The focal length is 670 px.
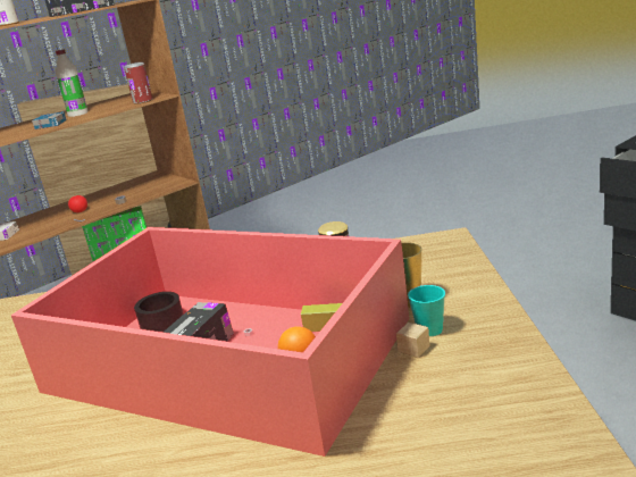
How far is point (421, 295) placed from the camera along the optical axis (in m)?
1.255

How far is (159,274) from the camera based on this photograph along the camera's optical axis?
59.83 inches

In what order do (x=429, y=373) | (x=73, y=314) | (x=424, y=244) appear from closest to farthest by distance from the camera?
1. (x=429, y=373)
2. (x=73, y=314)
3. (x=424, y=244)

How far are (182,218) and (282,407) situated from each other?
1.651 m

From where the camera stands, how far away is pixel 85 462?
3.390 feet

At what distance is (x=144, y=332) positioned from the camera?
1044 millimetres

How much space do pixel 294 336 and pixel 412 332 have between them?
0.215 meters

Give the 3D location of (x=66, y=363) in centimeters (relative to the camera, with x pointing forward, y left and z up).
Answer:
(116.1, 44.6, -22.3)

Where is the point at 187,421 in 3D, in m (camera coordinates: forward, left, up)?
(1.080, 0.213, -0.301)

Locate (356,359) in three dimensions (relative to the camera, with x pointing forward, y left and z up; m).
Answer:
(1.065, -0.061, -0.193)

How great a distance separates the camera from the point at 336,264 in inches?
51.25

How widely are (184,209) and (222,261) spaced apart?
1100mm

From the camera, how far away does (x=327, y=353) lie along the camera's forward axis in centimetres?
96.7

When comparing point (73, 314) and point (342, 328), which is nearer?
point (342, 328)

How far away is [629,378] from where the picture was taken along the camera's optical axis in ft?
8.080

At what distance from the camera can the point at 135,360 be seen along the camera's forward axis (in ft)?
3.517

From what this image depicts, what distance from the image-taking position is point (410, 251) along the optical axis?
4.437 feet

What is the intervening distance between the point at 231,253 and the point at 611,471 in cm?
81.9

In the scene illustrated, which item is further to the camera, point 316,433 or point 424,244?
point 424,244

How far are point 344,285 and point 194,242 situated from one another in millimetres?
353

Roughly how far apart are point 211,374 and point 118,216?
4.387 feet

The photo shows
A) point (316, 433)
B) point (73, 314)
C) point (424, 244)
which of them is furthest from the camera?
point (424, 244)
